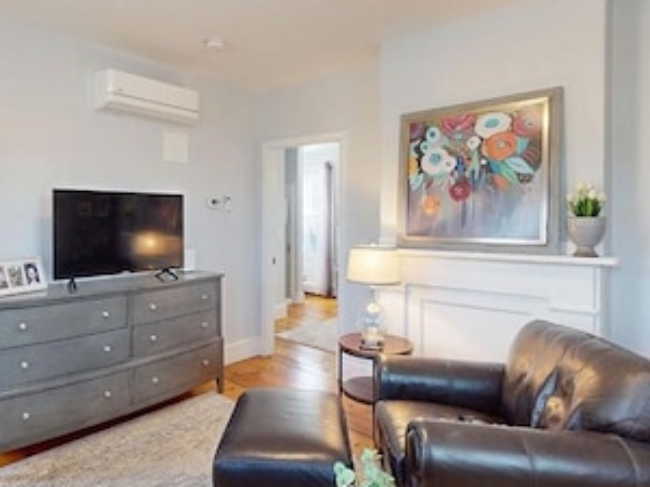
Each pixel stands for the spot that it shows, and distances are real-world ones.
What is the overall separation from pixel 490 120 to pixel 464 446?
1.95 meters

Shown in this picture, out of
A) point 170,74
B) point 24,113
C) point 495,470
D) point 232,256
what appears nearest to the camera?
point 495,470

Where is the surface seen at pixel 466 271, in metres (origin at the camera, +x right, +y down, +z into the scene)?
(0.80, 0.16, 3.05)

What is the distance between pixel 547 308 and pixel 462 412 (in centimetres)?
84

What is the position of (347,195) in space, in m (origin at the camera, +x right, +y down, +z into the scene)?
(0.13, -0.41, 4.04)

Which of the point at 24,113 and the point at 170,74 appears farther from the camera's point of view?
the point at 170,74

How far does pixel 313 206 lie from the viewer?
797cm

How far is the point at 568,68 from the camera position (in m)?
2.73

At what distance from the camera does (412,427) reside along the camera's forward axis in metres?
1.72

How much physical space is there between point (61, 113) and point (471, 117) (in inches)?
103

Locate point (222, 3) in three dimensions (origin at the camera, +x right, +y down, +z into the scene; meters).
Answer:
(-0.61, -1.37, 2.56)

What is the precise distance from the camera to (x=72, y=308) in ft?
8.25

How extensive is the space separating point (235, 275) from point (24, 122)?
2192mm

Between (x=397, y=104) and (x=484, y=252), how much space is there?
3.63 ft

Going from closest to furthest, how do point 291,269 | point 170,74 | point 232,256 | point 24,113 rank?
point 24,113 < point 170,74 < point 232,256 < point 291,269

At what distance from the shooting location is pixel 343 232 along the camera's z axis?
4.10m

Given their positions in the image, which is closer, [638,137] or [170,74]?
[638,137]

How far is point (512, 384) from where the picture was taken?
7.75 feet

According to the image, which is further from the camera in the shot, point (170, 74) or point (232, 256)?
point (232, 256)

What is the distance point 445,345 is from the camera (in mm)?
3169

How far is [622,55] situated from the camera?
2.83m

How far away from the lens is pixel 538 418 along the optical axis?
2.06 meters

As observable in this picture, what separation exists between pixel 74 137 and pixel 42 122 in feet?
0.78
